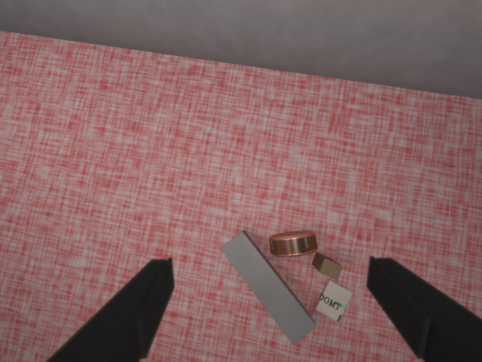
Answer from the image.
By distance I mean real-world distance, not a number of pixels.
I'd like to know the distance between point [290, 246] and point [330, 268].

78 millimeters

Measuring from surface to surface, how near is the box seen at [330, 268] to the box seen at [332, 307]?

15 millimeters

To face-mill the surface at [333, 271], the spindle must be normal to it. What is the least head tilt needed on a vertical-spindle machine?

0 degrees

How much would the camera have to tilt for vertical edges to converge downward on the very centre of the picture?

8 degrees

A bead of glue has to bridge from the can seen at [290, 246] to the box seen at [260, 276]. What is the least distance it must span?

16 millimeters

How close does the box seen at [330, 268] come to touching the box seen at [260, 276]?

63 millimeters

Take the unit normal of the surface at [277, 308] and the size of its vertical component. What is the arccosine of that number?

0 degrees

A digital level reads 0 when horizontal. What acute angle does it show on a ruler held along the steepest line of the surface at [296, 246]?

1 degree

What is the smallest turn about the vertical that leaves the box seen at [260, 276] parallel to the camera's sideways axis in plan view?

51 degrees

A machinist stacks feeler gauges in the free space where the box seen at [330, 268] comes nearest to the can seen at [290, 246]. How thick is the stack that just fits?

13 millimeters

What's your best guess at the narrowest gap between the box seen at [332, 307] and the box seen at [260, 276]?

14 millimeters

